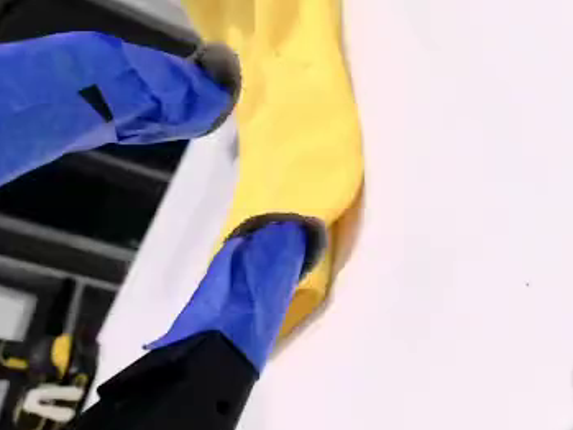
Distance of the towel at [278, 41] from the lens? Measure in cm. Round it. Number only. 42
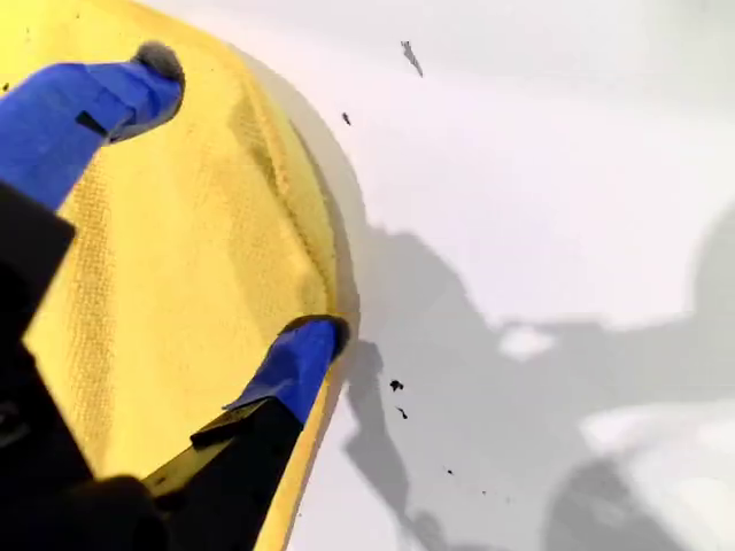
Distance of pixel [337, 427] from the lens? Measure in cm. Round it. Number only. 16
